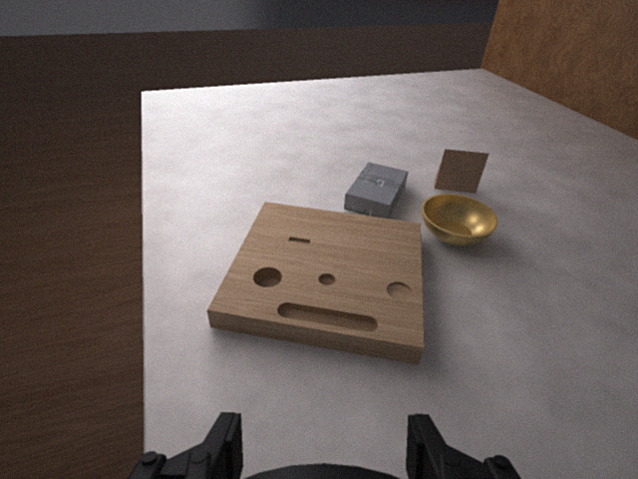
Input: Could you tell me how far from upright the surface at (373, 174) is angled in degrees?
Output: 90
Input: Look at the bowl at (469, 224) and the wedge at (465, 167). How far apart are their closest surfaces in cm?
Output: 7
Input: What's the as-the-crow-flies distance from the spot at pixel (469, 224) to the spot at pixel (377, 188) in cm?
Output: 14
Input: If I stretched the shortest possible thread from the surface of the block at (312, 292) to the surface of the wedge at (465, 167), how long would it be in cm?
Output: 14
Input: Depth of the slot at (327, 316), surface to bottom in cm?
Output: 1
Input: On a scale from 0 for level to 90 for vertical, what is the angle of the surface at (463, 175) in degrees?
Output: 90
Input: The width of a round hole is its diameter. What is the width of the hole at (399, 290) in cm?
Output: 3
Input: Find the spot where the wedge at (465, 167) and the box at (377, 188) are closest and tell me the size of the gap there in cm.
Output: 5
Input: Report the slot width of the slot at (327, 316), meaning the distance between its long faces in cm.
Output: 2
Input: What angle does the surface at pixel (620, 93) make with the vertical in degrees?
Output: 0
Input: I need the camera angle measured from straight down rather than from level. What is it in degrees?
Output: 51
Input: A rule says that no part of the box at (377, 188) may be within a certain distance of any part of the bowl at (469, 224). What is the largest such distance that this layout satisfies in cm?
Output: 4
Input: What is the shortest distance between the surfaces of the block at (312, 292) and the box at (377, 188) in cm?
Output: 3
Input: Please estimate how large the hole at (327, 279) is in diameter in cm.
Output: 2
